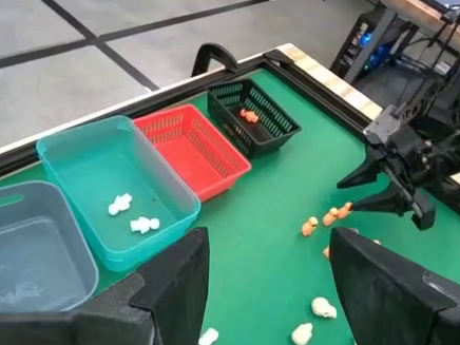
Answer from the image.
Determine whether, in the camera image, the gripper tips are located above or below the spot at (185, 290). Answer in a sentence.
The gripper tips appear above the spot at (185, 290) in the camera image.
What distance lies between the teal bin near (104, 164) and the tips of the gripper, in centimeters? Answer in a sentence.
The teal bin near (104, 164) is located 43 cm from the end effector's fingertips.
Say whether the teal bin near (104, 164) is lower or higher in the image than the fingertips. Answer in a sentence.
In the image, the teal bin near (104, 164) appears higher than the fingertips.
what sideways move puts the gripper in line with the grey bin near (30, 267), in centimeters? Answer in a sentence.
The arm's lateral step to align the jaws with the grey bin near (30, 267) is 24 cm to the left.
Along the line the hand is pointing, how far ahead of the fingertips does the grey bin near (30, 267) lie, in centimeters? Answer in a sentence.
Along where the gripper points, the separation between its tips and the grey bin near (30, 267) is 22 cm.
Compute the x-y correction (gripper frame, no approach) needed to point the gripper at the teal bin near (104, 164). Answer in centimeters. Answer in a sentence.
The gripper should go 20 cm to the left and 8 cm down.
